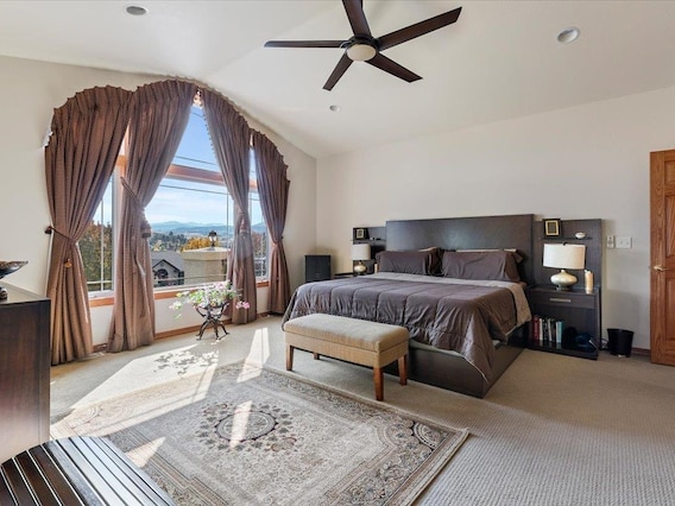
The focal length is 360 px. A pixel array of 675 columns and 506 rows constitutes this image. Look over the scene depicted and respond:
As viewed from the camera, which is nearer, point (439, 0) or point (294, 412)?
point (294, 412)

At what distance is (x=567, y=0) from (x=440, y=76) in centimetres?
129

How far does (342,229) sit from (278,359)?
10.4ft

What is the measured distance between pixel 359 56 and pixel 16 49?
308cm

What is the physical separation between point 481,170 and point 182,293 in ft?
14.0

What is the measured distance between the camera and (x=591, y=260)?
13.3 ft

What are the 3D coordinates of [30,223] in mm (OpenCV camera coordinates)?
(-2975, -281, 3413)

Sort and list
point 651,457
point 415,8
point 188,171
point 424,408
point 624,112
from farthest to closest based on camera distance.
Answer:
point 188,171, point 624,112, point 415,8, point 424,408, point 651,457

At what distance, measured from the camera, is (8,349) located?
1.26 m

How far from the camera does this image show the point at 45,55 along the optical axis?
132 inches

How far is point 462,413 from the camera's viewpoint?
248 centimetres

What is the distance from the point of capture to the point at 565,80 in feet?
12.2

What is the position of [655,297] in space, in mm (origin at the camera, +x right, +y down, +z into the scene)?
(3142, 442, 3578)

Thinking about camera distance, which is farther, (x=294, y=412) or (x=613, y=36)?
(x=613, y=36)

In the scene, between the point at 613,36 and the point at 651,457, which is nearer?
the point at 651,457

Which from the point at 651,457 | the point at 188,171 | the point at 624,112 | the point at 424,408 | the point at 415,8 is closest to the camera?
the point at 651,457

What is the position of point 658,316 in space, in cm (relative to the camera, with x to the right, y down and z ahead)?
(315, 63, 355)

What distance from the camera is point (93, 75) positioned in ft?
12.4

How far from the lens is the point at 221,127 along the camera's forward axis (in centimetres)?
494

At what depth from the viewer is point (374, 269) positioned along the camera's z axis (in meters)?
5.74

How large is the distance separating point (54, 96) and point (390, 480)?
4463mm

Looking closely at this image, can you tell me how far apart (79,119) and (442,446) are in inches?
172

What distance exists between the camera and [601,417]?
8.00 feet
